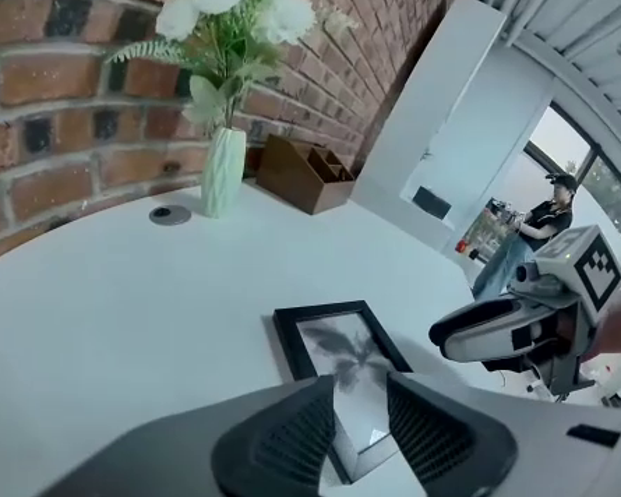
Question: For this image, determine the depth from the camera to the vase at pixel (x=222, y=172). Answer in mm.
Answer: Around 271 mm.

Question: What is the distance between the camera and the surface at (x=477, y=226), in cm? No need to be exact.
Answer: About 200 cm from the camera.

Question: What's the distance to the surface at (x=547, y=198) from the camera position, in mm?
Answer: About 1504 mm from the camera.

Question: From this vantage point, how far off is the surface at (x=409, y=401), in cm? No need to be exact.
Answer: I'd say 7 cm.

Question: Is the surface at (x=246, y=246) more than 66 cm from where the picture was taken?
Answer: No

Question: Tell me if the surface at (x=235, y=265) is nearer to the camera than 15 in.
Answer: Yes

